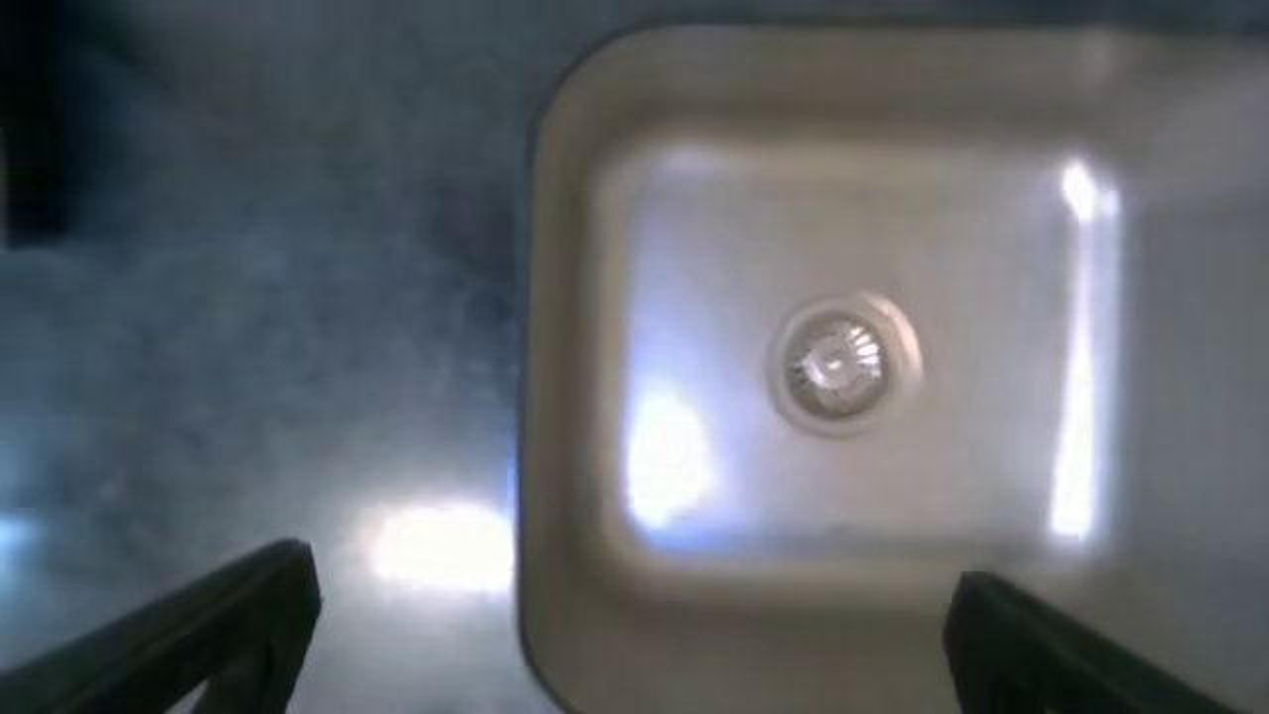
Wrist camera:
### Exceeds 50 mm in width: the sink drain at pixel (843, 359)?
yes

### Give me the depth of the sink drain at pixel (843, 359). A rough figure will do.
about 335 mm

